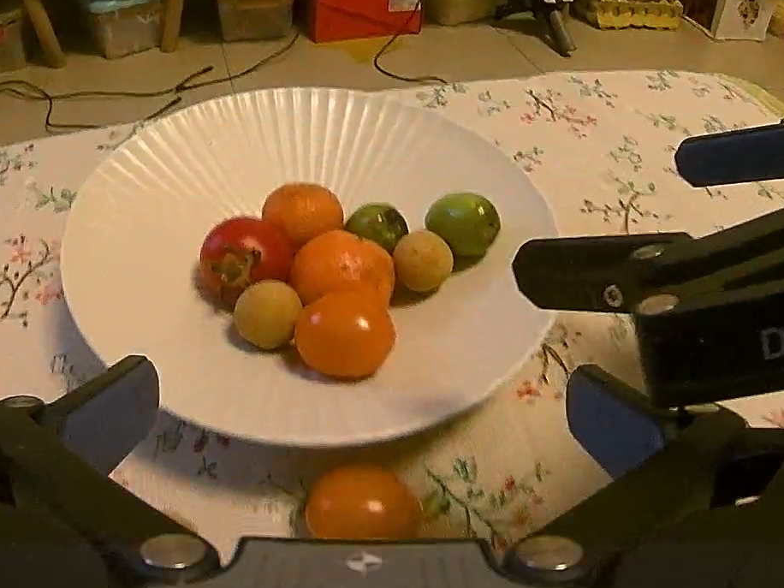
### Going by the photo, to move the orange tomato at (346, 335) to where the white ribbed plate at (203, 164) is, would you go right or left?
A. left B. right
A. left

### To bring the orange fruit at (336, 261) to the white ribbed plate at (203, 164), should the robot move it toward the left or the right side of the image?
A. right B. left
B. left

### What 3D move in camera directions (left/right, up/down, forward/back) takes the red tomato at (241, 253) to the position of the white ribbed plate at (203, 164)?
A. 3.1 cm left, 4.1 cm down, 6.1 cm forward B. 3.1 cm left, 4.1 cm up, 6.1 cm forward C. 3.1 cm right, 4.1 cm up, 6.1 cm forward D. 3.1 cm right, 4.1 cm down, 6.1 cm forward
B. 3.1 cm left, 4.1 cm up, 6.1 cm forward

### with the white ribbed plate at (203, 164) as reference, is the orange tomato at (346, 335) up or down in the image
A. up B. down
B. down

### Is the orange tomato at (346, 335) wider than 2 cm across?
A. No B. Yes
B. Yes

